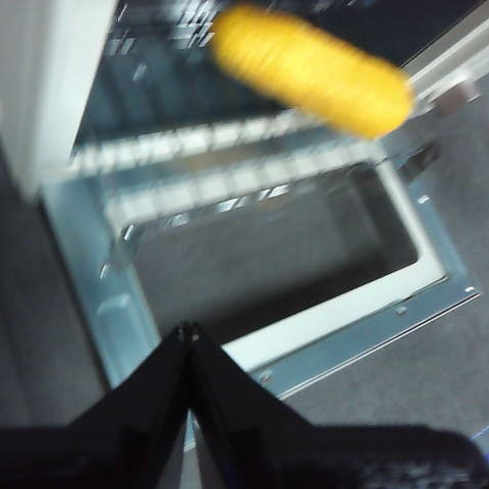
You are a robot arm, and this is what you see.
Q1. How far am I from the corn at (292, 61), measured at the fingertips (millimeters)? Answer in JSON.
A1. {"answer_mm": 187}

